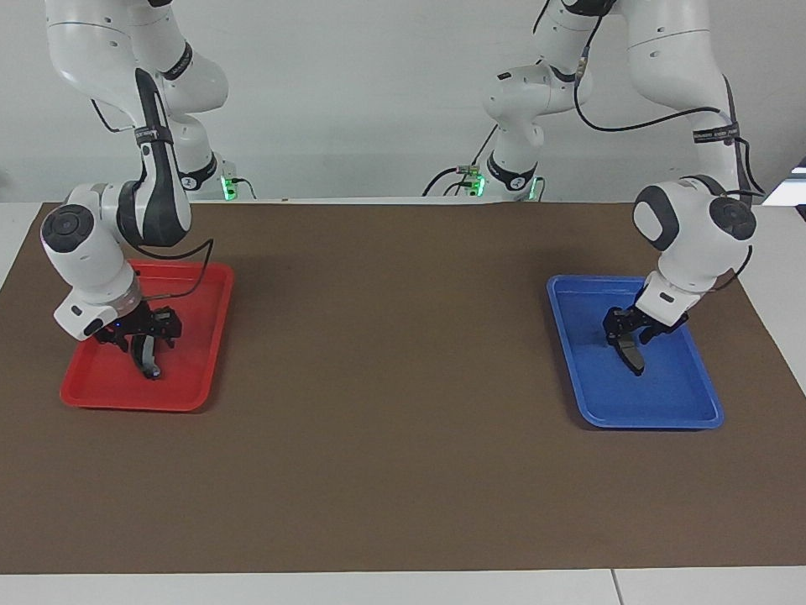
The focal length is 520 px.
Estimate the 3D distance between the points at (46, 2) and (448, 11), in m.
1.14
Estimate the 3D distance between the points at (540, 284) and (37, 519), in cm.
101.6
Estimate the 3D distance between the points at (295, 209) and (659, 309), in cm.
79.3
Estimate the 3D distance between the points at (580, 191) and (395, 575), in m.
1.78
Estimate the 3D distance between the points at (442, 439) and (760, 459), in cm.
55.7
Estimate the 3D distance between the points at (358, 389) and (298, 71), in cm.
112.1
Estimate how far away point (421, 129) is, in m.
1.83
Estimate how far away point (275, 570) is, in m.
0.78
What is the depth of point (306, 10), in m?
1.48
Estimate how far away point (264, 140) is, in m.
1.83
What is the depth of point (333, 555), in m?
0.79
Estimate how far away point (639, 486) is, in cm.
86.6
